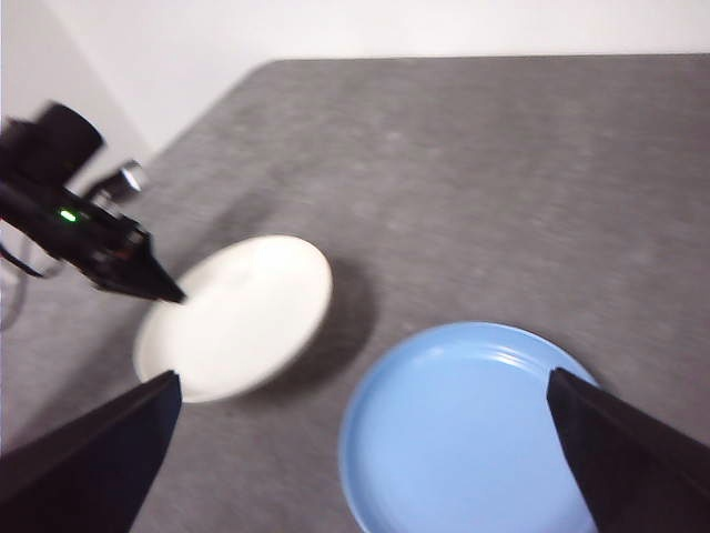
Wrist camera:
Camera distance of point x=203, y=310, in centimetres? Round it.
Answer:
54 centimetres
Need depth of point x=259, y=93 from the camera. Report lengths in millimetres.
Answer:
910 millimetres
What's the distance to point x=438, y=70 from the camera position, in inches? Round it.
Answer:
31 inches
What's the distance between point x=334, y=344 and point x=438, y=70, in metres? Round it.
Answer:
0.50 metres
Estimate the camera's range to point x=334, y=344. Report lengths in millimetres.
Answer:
492 millimetres
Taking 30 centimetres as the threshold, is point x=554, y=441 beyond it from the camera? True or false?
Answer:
True
